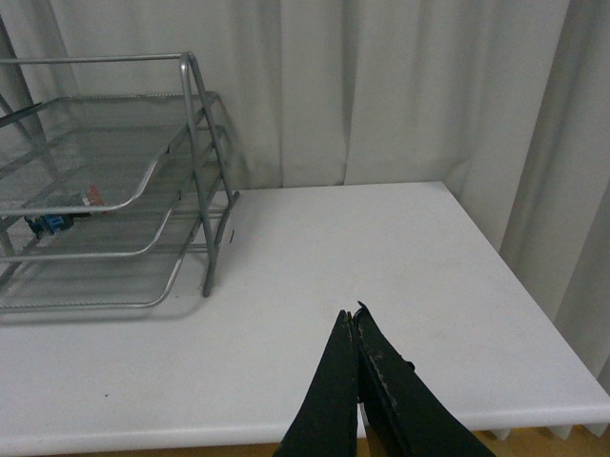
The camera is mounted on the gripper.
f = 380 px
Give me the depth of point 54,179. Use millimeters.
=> 471 millimeters
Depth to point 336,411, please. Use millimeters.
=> 65 millimeters
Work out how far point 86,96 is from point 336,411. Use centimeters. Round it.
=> 67 centimeters
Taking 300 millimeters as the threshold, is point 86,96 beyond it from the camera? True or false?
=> True
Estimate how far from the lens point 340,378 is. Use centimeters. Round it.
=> 7 centimeters
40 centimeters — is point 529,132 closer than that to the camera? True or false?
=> False
